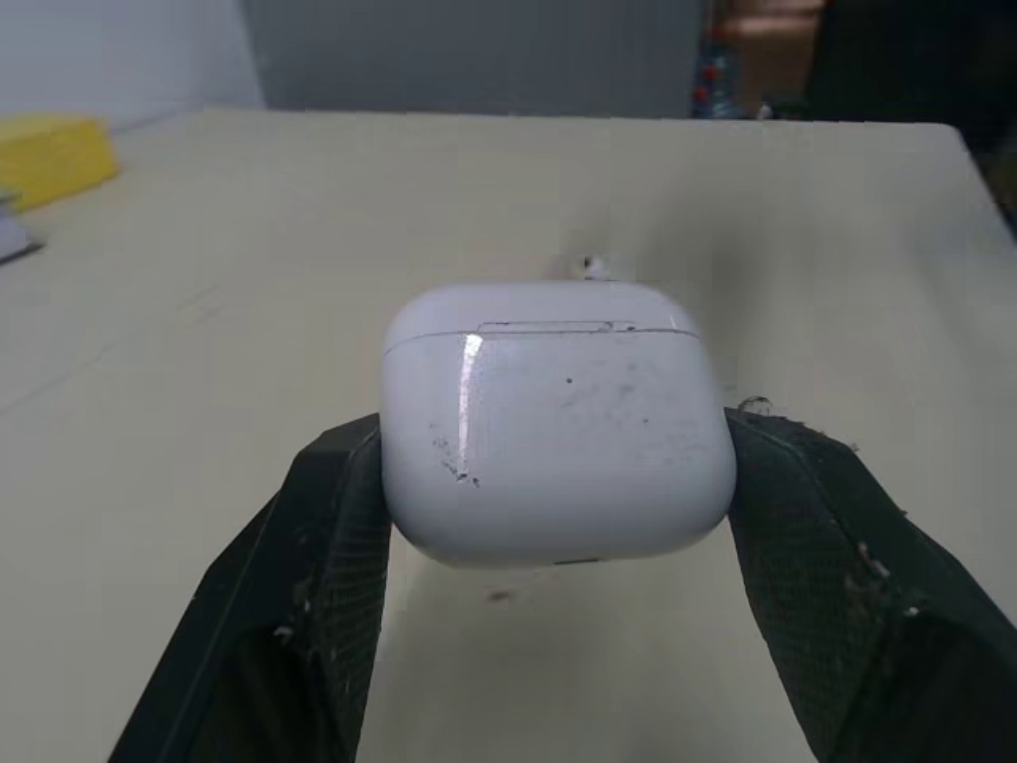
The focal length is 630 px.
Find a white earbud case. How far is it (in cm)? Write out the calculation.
Location: (556, 422)
Opposite edges: (380, 431), (723, 414)
Size in the image = sqrt((723 - 380)^2 + (431 - 414)^2) = 343 px
Real size: about 4.7 cm
Distance from the camera = focal length * real size / size in the image = 630 * 4.7 / 343 = 8.6 cm
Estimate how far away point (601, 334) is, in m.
0.090
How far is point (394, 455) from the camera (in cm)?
8.3
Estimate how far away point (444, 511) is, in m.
0.079
